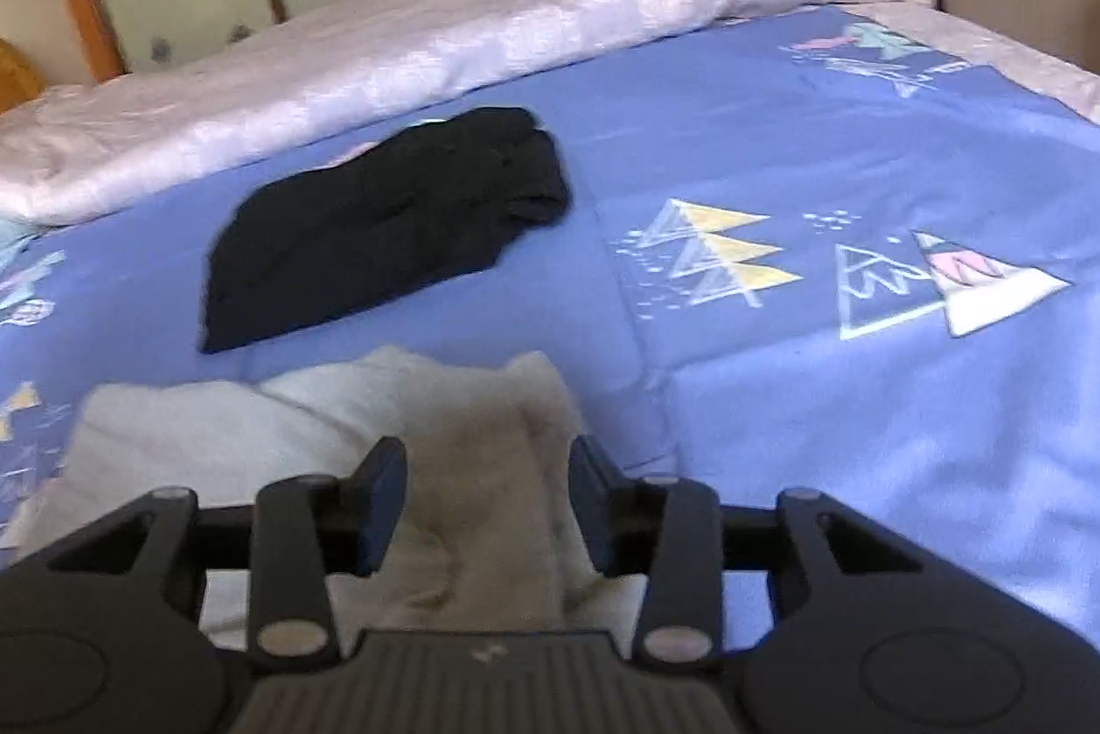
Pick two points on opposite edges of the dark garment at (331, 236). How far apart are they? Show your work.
Real span ≈ 29.6 cm
Edge pixels: (209, 278), (557, 161)
Span in pixels = √((557 − 209)² + (278 − 161)²) = 367 px
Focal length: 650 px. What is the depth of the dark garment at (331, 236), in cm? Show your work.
Depth = focal length × real span / span in pixels = 650 × 29.6 / 367 = 52.4 cm
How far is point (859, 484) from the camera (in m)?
0.225
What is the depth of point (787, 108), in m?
0.558
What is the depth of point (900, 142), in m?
0.445
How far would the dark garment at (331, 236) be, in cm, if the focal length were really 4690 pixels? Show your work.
Depth = focal length × real span / span in pixels = 4690 × 29.6 / 367 = 378.3 cm
